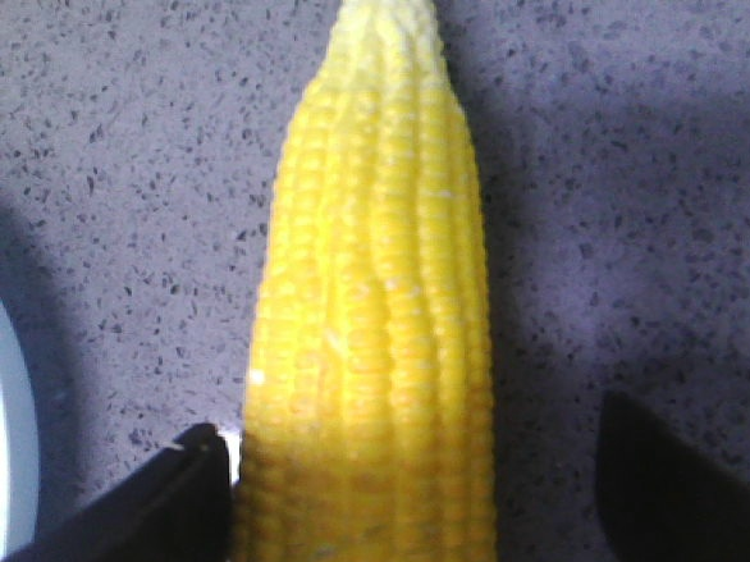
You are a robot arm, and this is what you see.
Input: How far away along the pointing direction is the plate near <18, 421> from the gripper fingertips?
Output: The remaining forward travel before the fingers are even with the plate near <18, 421> is 1.3 inches.
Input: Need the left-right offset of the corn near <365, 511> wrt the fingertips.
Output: Laterally, the corn near <365, 511> lies away from the gripper tips by 0.4 inches to the left.
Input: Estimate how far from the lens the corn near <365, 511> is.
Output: In this image, the depth of the corn near <365, 511> is roughly 4.0 inches.
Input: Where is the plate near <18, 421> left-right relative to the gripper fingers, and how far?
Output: Seen from the wrist camera, the plate near <18, 421> is offset from the fingertips by 3.8 inches to the left.
